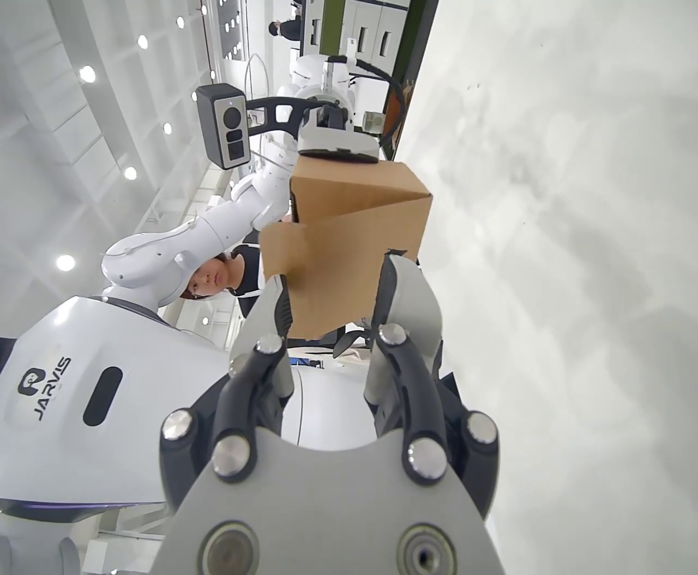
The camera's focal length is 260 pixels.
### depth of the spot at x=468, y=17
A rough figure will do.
12 inches

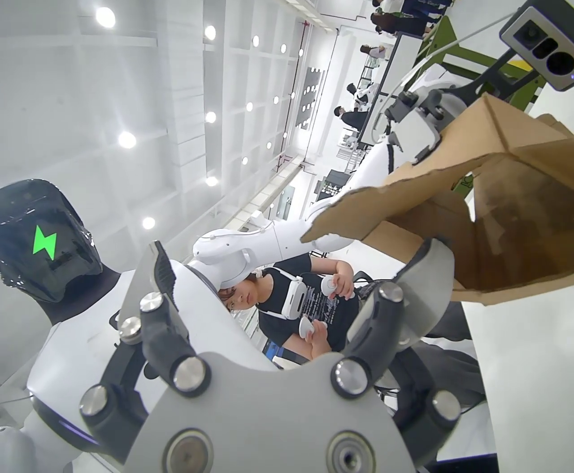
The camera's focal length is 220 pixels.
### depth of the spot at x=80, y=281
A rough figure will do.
15 inches

